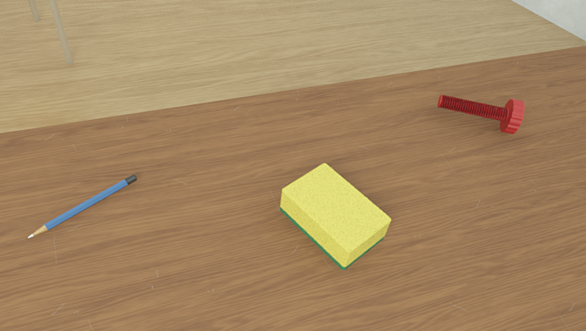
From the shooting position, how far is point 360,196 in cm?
55.2

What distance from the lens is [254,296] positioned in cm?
50.0

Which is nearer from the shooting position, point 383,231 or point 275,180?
point 383,231

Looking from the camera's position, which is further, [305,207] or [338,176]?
[338,176]

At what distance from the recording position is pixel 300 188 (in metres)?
0.552

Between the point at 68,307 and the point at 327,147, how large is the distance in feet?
1.155

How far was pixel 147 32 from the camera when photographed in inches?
91.76

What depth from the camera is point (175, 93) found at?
6.756 ft

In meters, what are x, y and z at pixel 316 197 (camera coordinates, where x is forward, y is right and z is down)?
(0.545, 0.026, 0.035)

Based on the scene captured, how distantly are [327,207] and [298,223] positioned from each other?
4.1cm

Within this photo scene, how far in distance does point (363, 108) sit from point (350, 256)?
0.885ft

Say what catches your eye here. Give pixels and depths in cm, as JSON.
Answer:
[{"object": "sponge", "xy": [334, 215], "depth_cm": 53.1}, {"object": "pencil", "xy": [85, 205], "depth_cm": 54.6}, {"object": "bolt", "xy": [504, 115], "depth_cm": 69.0}]

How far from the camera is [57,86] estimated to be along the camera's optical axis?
2018 millimetres

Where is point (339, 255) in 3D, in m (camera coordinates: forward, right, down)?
(0.519, 0.049, 0.094)

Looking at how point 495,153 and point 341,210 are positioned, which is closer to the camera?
point 341,210

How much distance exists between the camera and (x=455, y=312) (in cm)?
50.9

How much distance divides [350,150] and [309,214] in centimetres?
15.5

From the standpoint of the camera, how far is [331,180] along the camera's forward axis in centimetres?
56.4
